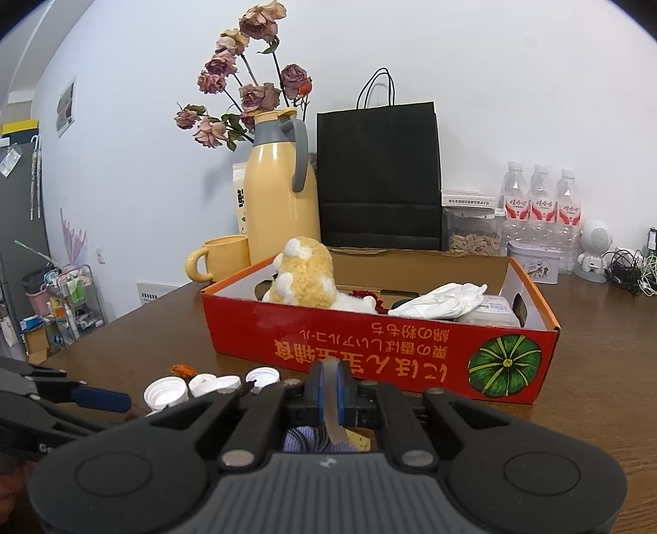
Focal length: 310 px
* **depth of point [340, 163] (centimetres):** 58.4
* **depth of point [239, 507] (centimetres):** 4.1
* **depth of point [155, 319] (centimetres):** 42.1
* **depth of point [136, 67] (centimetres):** 81.4
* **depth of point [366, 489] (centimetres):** 4.6
